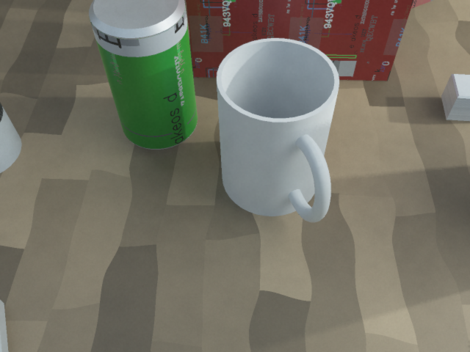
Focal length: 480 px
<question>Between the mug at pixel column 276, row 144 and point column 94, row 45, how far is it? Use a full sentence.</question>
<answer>The distance from point column 94, row 45 to the mug at pixel column 276, row 144 is 28.0cm.</answer>
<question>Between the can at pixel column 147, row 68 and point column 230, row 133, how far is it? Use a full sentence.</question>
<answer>The distance from point column 230, row 133 to the can at pixel column 147, row 68 is 7.7cm.</answer>
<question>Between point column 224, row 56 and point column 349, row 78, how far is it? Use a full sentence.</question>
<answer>The distance from point column 349, row 78 to point column 224, row 56 is 11.9cm.</answer>
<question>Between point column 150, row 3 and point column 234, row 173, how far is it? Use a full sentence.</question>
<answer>The distance from point column 234, row 173 to point column 150, row 3 is 13.0cm.</answer>
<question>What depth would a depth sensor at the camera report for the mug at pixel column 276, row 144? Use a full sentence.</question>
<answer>From where the picture was taken, the mug at pixel column 276, row 144 is about 30.1cm away.</answer>
